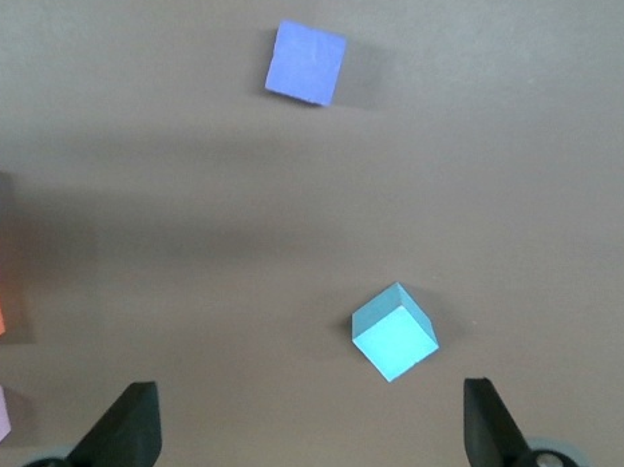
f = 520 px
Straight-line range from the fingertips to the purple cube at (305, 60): 33 cm.
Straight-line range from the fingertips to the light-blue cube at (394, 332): 35 cm.
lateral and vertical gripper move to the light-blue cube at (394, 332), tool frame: 6 cm right and 11 cm down.
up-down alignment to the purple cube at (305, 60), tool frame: 14 cm up.
